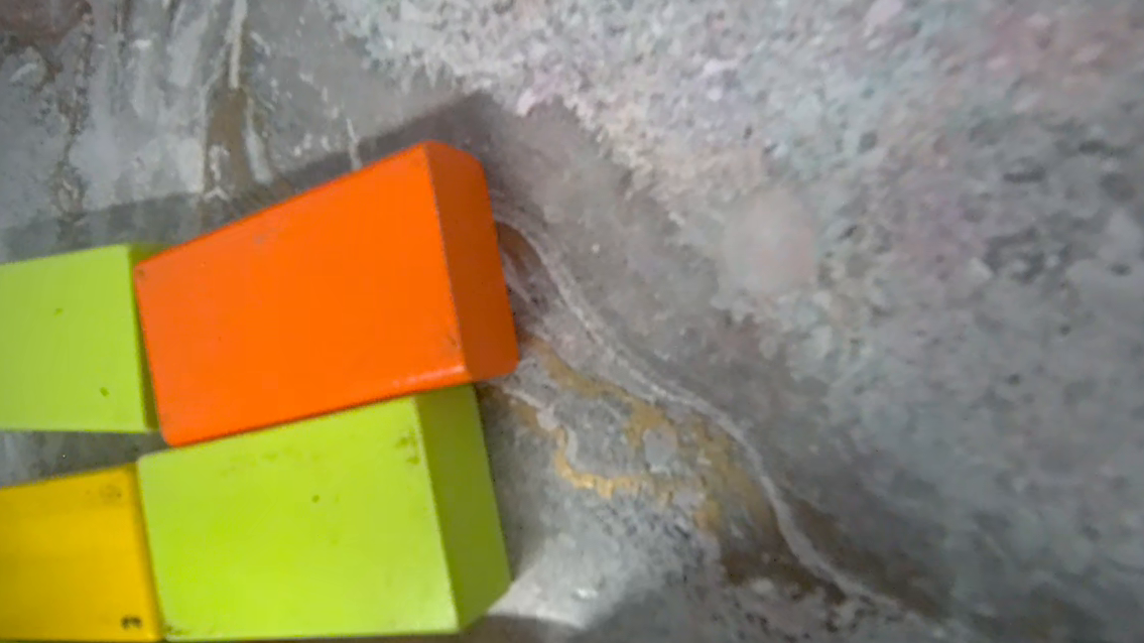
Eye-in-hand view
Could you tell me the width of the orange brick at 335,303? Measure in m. 0.027
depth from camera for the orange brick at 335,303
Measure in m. 0.088
